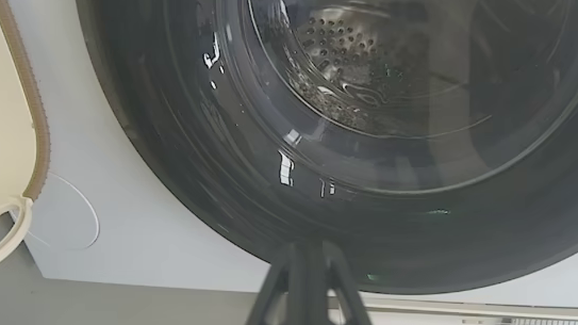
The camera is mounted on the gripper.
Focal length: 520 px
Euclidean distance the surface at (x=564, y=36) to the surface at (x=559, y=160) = 93 millimetres
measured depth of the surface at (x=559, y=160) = 389 millimetres
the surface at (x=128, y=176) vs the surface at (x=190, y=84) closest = the surface at (x=190, y=84)
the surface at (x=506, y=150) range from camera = 406 millimetres
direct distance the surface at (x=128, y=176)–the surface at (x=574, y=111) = 390 millimetres
